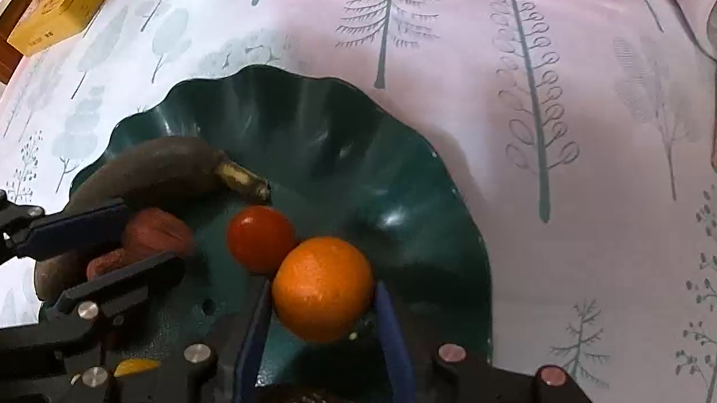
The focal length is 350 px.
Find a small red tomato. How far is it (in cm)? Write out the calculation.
Position in the image: (261, 237)
Edge pixels: (238, 263), (280, 212)
Size in the image = sqrt((280 - 238)^2 + (263 - 212)^2) = 66 px
Physical size ≈ 2.7 cm
Distance = focal length * physical size / size in the image = 350 * 2.7 / 66 = 14.3 cm
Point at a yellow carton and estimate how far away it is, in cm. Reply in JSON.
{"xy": [60, 5], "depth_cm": 26.5}
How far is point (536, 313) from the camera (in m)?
0.125
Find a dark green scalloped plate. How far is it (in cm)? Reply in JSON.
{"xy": [338, 122], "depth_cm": 15.4}
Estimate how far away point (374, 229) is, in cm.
14.4
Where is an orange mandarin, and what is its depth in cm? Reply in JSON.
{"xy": [321, 288], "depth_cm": 10.8}
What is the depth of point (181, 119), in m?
0.179
